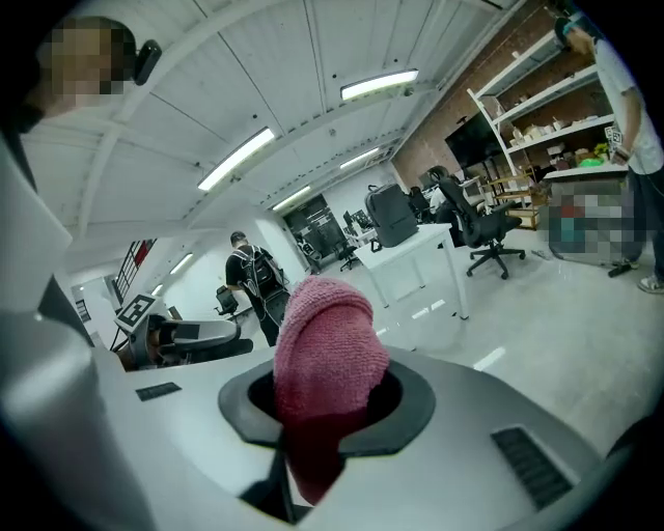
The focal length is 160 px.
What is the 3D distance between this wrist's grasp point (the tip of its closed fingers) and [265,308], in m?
1.531

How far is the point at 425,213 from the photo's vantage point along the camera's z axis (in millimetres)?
2927

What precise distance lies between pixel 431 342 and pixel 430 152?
474.6 centimetres

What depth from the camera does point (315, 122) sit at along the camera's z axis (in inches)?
83.30

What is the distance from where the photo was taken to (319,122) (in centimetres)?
211.5

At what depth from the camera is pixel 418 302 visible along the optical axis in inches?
60.65

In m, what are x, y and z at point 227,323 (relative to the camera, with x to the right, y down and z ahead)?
(-0.124, 0.074, 0.165)

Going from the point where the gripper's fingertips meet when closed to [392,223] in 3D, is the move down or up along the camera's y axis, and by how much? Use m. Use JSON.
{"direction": "up", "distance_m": 0.325}

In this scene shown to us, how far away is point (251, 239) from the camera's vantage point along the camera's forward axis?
388.5 centimetres

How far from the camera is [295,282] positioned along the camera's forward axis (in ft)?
13.969

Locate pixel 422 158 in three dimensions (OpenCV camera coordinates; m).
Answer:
(2.759, -3.093, 3.755)

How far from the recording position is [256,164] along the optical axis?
7.587 feet

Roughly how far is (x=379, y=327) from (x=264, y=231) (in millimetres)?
3676

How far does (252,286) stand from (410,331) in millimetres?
1522

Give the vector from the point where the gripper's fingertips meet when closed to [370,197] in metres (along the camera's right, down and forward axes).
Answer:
(0.287, -0.493, 0.896)

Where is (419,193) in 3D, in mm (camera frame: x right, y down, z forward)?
(1975, -1516, 3017)

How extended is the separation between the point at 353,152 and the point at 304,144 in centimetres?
192.9

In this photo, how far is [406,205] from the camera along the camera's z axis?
1045mm

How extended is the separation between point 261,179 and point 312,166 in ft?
4.936

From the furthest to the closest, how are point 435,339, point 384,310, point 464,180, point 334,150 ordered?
point 334,150
point 464,180
point 384,310
point 435,339

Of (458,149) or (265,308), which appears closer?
(265,308)

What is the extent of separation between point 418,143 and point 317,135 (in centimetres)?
307.0

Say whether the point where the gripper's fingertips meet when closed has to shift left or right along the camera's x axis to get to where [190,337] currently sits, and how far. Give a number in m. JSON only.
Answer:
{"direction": "left", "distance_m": 0.149}

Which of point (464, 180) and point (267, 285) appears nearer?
point (267, 285)

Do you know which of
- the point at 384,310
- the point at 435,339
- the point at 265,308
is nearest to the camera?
the point at 435,339

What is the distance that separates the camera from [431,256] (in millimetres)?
2292

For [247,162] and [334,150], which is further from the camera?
[334,150]
